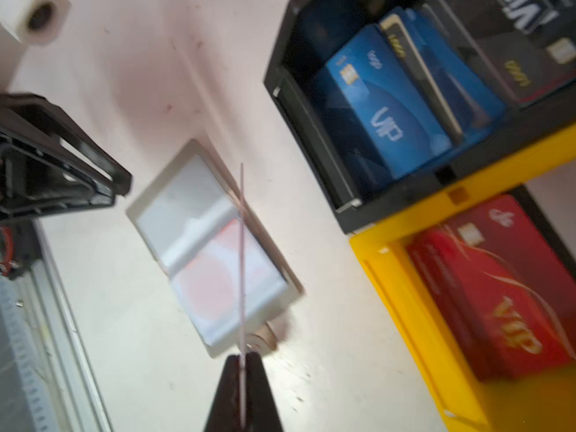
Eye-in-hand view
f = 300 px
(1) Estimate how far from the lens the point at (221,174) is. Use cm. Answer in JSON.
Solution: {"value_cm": 25.4}
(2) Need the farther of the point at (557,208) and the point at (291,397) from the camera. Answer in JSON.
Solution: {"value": "point at (291,397)"}
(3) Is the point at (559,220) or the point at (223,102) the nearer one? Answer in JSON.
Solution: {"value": "point at (559,220)"}
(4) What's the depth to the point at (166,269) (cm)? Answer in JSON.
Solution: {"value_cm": 27.0}
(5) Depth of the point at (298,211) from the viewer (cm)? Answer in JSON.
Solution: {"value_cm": 24.0}
